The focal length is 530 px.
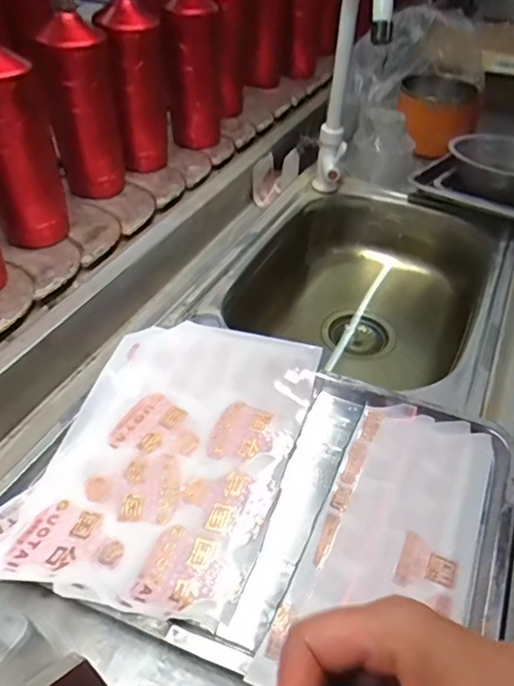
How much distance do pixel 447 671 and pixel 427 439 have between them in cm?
30.3

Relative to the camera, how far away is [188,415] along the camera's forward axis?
502 millimetres

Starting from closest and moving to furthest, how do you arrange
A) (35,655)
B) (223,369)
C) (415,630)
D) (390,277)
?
(415,630)
(35,655)
(223,369)
(390,277)

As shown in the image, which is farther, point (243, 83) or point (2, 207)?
point (243, 83)

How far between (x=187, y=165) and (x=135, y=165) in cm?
7.7

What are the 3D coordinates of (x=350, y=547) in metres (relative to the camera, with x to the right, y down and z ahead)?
(0.073, 0.160, 0.396)

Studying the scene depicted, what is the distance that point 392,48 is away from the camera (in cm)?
95.3

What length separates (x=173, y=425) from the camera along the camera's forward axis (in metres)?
0.491

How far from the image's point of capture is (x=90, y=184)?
74.5 centimetres

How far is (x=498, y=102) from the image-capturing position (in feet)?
3.776

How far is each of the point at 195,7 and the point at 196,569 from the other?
746mm

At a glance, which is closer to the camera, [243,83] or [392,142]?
[392,142]

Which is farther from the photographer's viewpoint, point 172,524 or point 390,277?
point 390,277

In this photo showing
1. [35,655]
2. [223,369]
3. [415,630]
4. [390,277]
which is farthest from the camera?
[390,277]

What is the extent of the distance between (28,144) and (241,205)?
0.322 m

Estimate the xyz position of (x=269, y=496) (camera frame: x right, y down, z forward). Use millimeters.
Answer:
(11, 129, 434)

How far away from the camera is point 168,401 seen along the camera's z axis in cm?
51.1

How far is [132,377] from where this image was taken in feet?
1.695

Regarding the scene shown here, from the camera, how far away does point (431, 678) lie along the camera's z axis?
187mm

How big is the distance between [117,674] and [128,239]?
0.499 metres

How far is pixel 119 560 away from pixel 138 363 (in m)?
0.198

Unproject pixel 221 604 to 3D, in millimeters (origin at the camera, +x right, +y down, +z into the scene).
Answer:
(-25, 186, 362)

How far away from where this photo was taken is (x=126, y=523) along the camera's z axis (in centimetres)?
41.4
